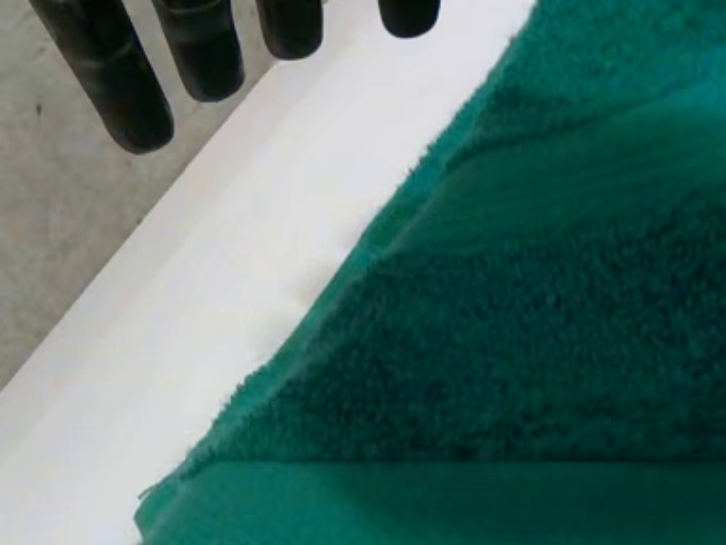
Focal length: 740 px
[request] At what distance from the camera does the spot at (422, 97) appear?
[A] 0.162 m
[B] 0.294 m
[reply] [B] 0.294 m
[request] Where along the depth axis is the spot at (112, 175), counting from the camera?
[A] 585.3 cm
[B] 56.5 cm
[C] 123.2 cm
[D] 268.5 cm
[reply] [B] 56.5 cm
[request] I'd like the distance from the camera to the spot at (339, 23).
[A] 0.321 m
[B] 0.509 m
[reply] [B] 0.509 m
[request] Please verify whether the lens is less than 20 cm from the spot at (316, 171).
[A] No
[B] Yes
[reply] [A] No
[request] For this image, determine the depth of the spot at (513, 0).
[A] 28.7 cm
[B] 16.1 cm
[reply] [A] 28.7 cm
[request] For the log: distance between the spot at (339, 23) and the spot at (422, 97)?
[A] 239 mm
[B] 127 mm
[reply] [A] 239 mm
